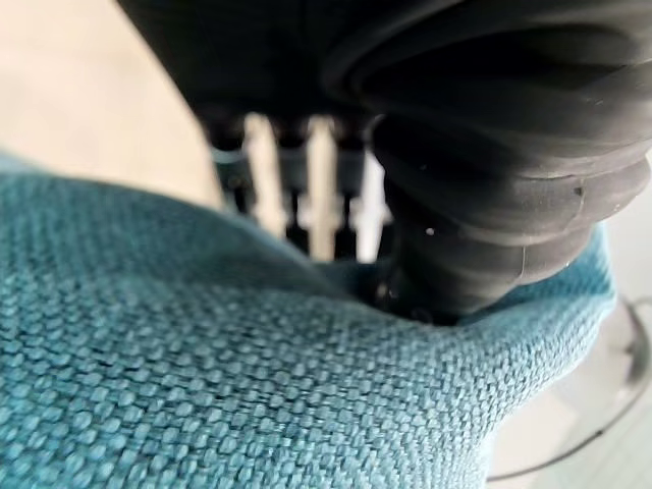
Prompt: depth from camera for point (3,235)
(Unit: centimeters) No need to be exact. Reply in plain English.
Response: It's 8 cm away.

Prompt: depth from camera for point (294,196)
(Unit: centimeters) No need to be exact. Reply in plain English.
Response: It's 17 cm away.

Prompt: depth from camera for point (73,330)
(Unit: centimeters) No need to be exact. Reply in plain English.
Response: It's 6 cm away.

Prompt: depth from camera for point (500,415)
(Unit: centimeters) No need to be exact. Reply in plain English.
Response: It's 7 cm away.

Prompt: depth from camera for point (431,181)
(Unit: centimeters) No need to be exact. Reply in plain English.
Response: It's 7 cm away.

